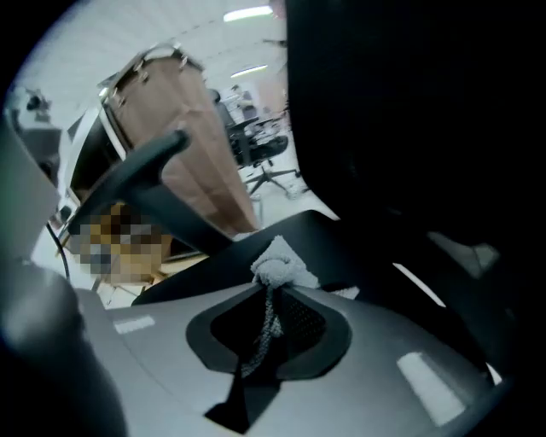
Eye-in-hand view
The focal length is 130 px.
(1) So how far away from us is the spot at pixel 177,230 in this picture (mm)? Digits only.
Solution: 183
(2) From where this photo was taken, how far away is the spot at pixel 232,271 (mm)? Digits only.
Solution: 193
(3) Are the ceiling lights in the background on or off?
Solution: On
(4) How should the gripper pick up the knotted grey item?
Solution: Pinch it gently by the knot.
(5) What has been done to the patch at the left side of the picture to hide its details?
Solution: It has been pixelated.
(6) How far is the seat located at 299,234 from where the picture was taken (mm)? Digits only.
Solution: 212
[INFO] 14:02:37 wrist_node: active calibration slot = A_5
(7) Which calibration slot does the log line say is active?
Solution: The active calibration slot is A_5.
